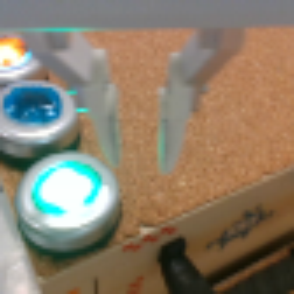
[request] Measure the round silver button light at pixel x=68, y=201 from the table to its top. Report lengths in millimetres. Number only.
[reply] 39
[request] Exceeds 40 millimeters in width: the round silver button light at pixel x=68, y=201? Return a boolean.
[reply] True
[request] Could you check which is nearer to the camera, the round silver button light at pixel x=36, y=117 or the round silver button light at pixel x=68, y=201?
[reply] round silver button light at pixel x=68, y=201
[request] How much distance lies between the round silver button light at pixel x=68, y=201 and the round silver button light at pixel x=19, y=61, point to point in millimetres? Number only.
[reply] 150
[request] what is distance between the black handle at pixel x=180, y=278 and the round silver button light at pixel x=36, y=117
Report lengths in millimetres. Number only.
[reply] 180
